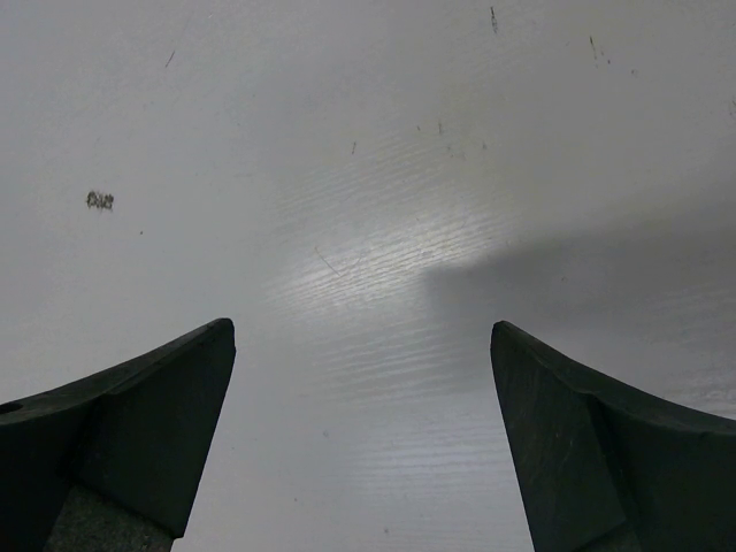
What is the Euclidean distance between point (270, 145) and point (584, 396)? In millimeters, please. 217 millimetres
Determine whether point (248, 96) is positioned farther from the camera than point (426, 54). yes
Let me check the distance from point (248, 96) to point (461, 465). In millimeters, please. 231 millimetres
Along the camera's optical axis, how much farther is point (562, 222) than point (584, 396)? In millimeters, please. 112 millimetres
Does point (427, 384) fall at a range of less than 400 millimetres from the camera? yes
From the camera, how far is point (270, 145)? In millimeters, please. 253 millimetres
